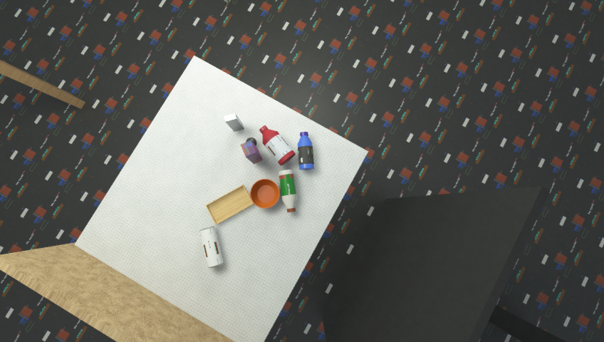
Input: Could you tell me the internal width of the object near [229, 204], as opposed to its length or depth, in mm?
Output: Approx. 72 millimetres
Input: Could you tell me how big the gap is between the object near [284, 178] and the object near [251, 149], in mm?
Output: Approx. 74 millimetres
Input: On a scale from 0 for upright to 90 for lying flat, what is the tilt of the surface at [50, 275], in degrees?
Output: Approx. 0°
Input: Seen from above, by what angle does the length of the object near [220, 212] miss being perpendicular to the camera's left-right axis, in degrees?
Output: Approx. 60°
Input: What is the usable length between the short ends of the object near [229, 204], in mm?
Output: Approx. 145 millimetres
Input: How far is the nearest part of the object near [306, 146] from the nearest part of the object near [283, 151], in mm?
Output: Approx. 9 millimetres
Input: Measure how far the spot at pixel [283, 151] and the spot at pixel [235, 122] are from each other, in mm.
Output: Approx. 188 millimetres
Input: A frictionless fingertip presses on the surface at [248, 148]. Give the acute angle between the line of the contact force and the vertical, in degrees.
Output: Approx. 0°
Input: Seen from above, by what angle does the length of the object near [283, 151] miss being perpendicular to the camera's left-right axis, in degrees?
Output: Approx. 39°
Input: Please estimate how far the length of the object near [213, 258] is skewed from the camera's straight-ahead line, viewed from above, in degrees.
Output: Approx. 16°
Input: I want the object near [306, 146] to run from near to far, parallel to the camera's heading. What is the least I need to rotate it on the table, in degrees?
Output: Approx. 5°
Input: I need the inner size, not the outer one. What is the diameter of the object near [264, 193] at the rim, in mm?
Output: Approx. 97 millimetres
